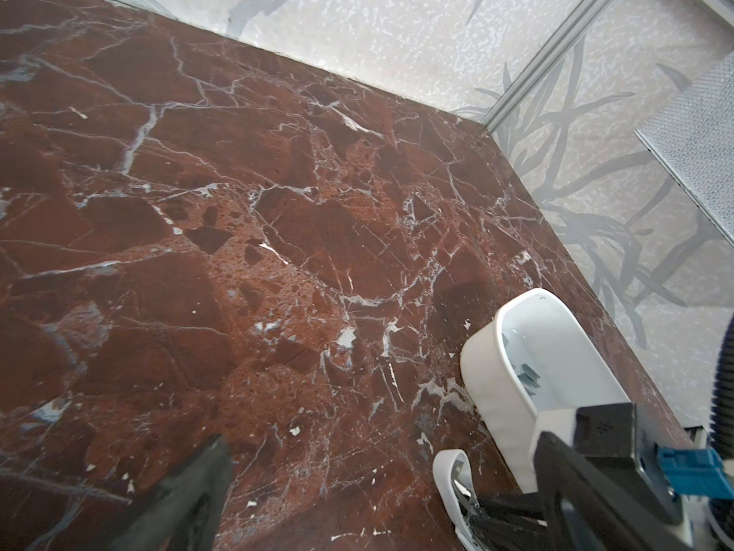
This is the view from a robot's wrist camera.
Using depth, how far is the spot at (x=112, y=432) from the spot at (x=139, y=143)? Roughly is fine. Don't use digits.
two hundred millimetres

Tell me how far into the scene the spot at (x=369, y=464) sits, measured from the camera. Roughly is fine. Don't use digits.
two hundred twenty-two millimetres

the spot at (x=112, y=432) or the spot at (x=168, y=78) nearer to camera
the spot at (x=112, y=432)

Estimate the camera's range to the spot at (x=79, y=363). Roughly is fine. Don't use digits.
one hundred seventy-five millimetres

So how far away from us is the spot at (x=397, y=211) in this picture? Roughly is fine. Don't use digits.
three hundred eighty-three millimetres

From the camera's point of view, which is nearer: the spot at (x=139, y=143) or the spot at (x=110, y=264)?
the spot at (x=110, y=264)

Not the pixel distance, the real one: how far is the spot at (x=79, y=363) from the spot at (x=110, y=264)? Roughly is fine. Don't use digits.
fifty-nine millimetres

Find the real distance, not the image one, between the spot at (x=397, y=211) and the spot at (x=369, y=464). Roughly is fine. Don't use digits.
two hundred sixty millimetres

